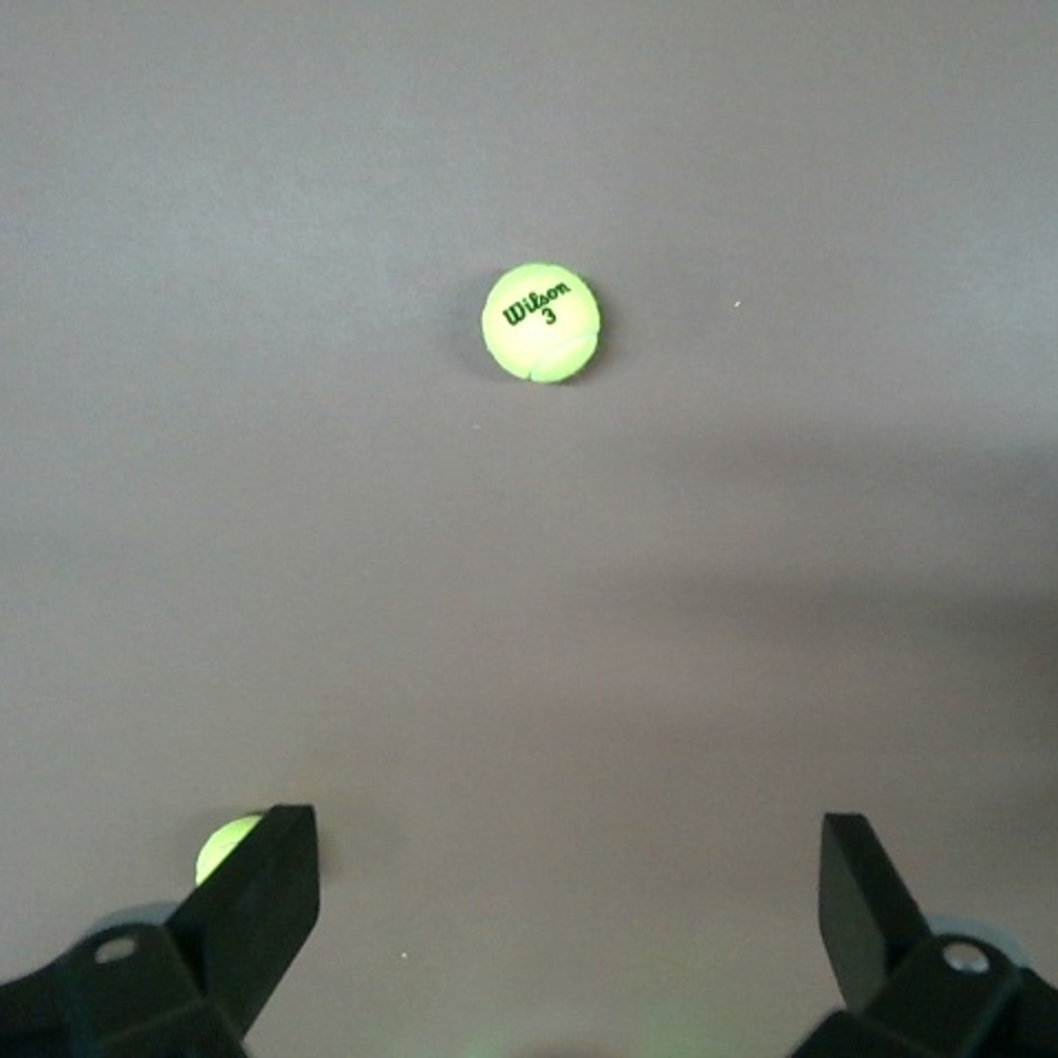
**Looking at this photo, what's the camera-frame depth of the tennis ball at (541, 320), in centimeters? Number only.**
47.9

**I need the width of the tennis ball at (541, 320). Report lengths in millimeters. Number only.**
66

